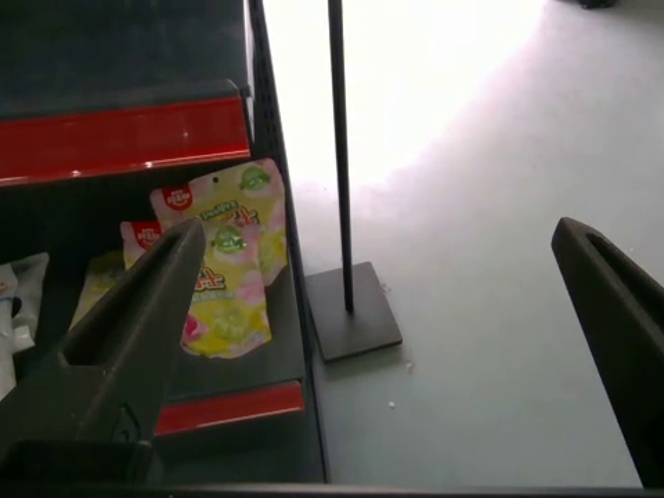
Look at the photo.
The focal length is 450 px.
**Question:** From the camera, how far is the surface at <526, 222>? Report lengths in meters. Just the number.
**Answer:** 1.43

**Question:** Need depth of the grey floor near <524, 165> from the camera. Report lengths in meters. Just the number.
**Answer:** 1.59

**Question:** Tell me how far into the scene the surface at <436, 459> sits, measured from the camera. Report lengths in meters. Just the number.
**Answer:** 1.01

